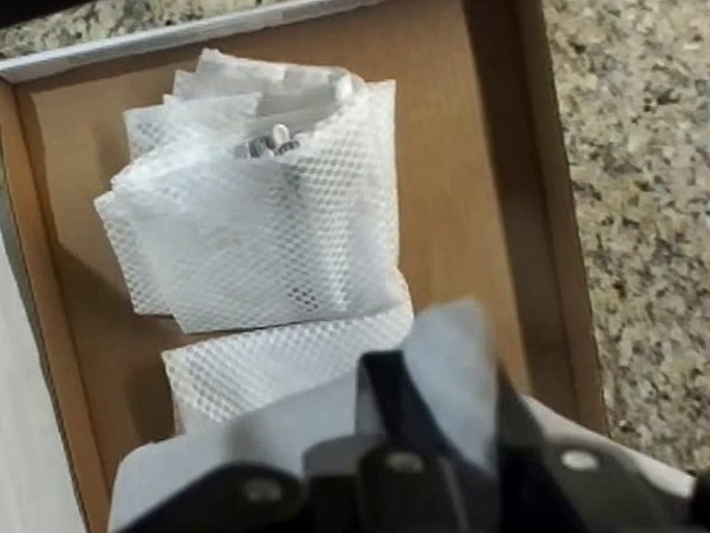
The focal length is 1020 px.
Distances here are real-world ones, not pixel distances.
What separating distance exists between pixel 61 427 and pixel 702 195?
417 mm

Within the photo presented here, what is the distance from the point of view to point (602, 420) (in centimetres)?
65.2

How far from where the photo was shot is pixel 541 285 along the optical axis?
2.178 ft

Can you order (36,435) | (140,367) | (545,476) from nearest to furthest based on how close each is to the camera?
(545,476), (36,435), (140,367)

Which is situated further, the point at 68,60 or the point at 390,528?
the point at 68,60

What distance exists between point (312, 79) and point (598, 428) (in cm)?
28.4

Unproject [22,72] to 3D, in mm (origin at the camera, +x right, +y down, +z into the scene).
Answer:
(-203, -118, 613)

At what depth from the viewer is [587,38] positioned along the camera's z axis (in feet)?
2.095

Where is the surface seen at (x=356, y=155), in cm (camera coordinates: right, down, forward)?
(0.0, -6.2, 58.4)

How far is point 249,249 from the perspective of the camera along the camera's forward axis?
1.914 feet

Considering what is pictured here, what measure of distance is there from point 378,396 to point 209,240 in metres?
0.439

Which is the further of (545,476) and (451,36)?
(451,36)

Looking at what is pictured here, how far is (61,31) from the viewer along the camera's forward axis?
0.630 metres

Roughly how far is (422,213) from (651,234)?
0.455 ft

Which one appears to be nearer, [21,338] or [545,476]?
[545,476]

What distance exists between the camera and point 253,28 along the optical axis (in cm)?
63.2

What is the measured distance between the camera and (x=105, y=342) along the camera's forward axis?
641mm

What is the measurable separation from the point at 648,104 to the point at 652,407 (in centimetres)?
18.6

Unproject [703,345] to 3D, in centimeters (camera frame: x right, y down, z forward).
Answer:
(21.4, 5.0, 64.8)

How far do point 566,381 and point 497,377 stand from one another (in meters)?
0.525

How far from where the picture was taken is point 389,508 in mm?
118

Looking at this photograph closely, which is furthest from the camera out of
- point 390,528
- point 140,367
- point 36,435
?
point 140,367

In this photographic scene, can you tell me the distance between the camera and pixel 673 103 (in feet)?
2.107
